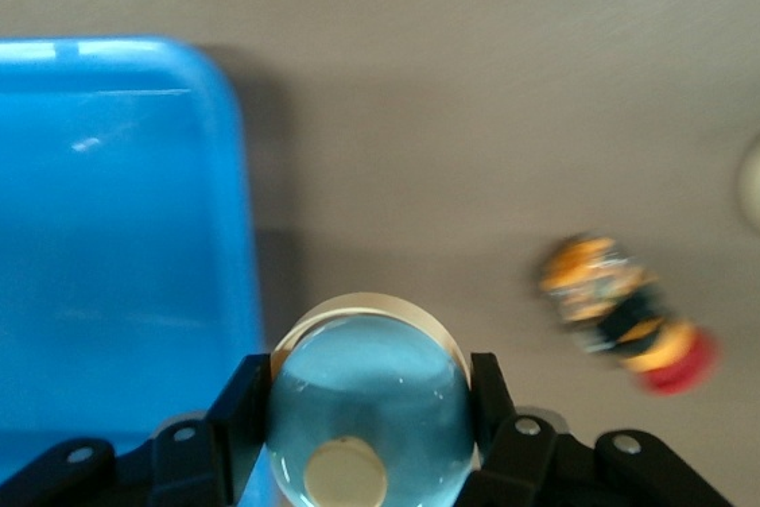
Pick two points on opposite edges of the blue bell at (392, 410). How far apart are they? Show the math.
Actual size ≈ 5.4 cm
Edges: (268, 410), (469, 410)
Apparent size = 469 − 268 = 201 px
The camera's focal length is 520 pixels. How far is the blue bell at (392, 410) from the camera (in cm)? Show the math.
Distance from the camera = focal length × actual size / apparent size = 520 × 5.4 / 201 = 14.0 cm
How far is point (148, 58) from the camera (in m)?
0.21
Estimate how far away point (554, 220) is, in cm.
25.6
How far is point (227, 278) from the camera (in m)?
0.23
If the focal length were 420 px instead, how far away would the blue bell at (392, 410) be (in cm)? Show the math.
Distance from the camera = focal length × actual size / apparent size = 420 × 5.4 / 201 = 11.3 cm
